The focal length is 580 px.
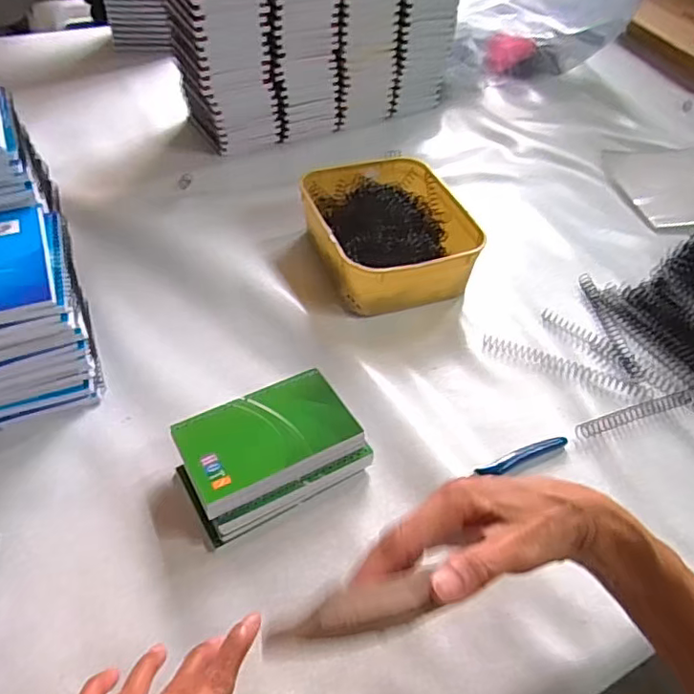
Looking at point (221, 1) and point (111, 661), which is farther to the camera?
point (221, 1)

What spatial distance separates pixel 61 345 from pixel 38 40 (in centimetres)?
88.2

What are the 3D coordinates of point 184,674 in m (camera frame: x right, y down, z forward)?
(-0.088, 0.177, 0.311)

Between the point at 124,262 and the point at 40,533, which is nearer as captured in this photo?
the point at 40,533

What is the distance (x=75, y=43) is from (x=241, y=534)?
3.437 ft

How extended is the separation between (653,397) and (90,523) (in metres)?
0.496

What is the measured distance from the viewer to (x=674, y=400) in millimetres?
534

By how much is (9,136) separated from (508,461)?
50.7 cm

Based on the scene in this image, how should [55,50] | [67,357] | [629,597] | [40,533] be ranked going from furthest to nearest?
[55,50] → [67,357] → [40,533] → [629,597]

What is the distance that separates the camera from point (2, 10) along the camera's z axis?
1.947 meters

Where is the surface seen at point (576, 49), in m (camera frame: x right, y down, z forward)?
(0.404, -0.523, 1.012)

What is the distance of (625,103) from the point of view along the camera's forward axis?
3.420 ft

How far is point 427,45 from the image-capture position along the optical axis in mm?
873

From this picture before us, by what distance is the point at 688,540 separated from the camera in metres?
0.446

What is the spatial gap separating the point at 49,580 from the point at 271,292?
33.2cm

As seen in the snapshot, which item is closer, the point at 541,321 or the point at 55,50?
the point at 541,321

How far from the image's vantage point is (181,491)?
1.483ft

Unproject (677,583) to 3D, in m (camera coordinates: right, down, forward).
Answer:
(0.171, 0.122, 0.298)

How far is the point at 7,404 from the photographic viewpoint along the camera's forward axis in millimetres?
479

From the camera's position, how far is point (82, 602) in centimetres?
39.2

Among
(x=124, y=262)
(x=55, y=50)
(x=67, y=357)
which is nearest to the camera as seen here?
(x=67, y=357)

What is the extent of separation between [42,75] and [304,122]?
1.679 ft

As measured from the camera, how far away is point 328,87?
837mm
